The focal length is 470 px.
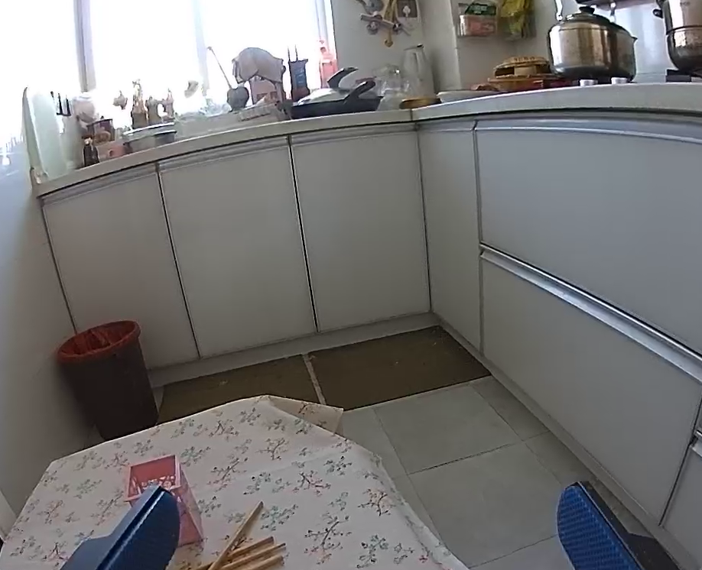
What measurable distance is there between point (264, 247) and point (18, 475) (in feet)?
3.136

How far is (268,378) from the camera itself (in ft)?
4.827

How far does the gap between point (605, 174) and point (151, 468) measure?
31.83 inches

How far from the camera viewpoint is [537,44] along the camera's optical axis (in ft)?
4.970

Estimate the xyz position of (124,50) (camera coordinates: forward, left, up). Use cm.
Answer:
(172.0, 98.6, 107.1)

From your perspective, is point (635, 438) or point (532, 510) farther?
point (532, 510)

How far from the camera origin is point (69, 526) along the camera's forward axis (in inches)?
21.98

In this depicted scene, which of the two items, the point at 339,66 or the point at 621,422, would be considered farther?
the point at 339,66

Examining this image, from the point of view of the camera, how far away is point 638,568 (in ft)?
0.212

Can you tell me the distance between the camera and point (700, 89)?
1.399 feet

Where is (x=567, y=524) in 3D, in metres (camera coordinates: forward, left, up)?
(0.096, -0.053, -0.057)

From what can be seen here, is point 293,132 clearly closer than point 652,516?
No

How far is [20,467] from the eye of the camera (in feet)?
2.705

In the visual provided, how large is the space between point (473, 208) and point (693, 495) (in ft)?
2.788

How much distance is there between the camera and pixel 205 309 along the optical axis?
145.6cm

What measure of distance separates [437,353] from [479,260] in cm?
41.6

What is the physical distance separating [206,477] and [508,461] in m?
0.666

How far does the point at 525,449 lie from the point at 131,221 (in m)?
1.261

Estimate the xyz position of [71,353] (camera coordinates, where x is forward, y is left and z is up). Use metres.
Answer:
(1.220, 0.835, -0.172)

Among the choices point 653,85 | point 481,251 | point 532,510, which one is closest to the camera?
point 653,85

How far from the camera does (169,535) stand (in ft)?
0.311

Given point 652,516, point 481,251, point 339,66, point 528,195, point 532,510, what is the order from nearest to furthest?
point 652,516
point 532,510
point 528,195
point 481,251
point 339,66

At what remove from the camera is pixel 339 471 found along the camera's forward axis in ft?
2.100
